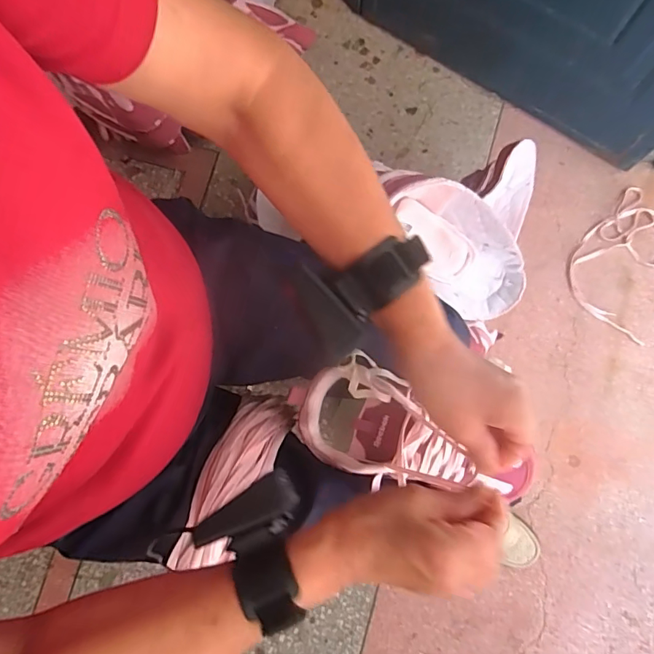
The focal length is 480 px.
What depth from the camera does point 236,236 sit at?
51.4 centimetres

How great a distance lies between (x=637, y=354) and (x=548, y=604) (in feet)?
1.67

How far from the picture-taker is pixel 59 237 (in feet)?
0.69

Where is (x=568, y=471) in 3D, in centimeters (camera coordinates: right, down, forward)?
(46.5, 27.8, 90.5)

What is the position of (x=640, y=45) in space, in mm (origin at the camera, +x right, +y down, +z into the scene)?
(482, -433, 722)

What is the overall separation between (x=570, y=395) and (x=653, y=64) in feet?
1.89

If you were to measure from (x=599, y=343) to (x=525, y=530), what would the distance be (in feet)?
1.27

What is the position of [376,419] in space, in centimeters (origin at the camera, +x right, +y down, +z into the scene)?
(5.1, 9.4, 48.4)

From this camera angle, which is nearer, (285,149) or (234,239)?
(285,149)

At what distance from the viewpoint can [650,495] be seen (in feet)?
2.96

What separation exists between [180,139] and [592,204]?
2.706 ft

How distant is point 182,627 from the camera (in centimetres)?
27.6

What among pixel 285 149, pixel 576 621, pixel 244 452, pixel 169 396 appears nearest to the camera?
pixel 285 149

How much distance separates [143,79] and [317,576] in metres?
0.29

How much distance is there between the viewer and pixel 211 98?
264 mm

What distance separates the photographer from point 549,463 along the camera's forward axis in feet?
2.92

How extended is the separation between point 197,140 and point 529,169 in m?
0.66

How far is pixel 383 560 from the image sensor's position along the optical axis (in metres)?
0.29

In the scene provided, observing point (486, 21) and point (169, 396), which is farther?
point (486, 21)

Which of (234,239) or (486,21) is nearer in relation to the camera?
(234,239)

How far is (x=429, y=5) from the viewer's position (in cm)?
90.4

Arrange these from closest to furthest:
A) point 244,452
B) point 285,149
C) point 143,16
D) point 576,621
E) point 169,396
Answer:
point 143,16 → point 285,149 → point 169,396 → point 244,452 → point 576,621

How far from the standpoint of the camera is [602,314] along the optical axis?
933 mm
